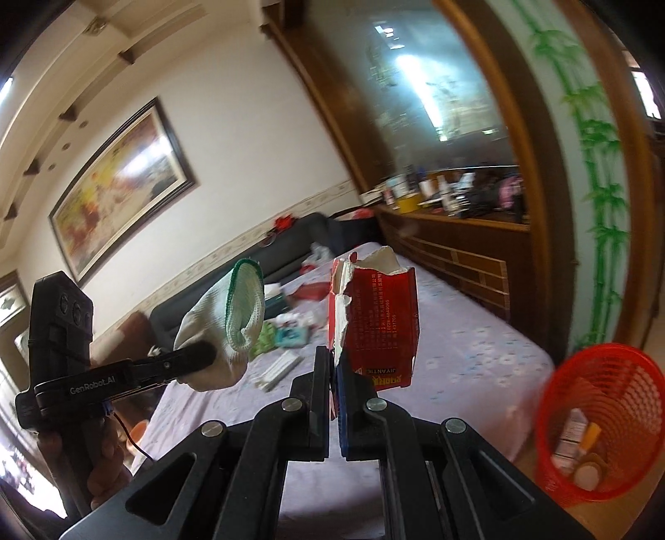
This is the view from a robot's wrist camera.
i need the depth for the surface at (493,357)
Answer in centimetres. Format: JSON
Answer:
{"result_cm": 31}
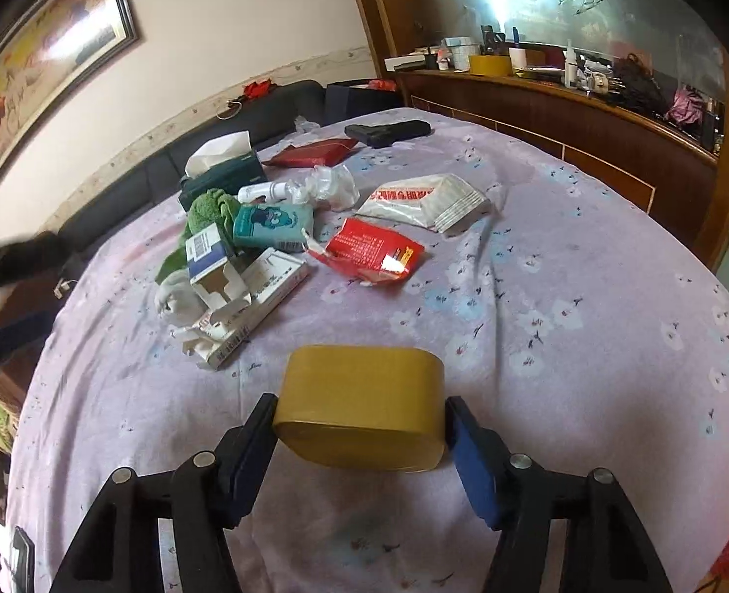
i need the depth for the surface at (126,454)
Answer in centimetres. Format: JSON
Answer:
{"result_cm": 15}
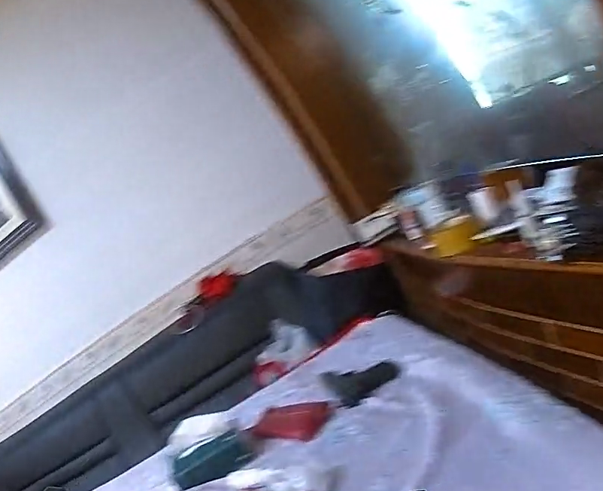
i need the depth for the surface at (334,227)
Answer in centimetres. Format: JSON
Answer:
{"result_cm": 205}
